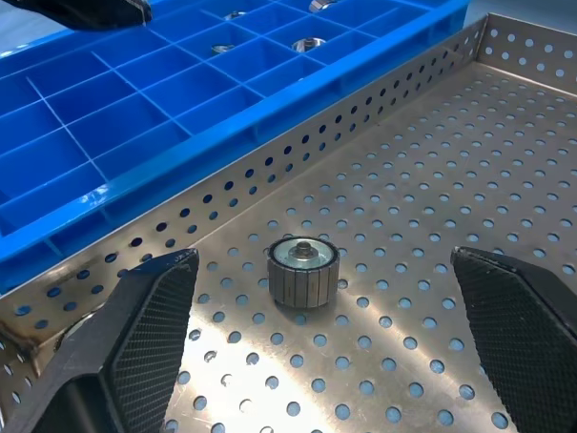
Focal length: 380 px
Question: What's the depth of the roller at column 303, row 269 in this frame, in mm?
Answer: About 195 mm from the camera.

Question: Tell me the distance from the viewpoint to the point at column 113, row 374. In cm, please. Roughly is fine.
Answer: Roughly 6 cm from the viewpoint.

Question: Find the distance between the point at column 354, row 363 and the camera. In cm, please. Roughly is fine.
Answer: It's roughly 19 cm from the lens.

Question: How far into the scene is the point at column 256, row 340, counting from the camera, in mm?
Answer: 204 mm.

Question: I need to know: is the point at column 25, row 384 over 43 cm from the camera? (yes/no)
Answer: no

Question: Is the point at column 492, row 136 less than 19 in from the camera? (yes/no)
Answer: yes

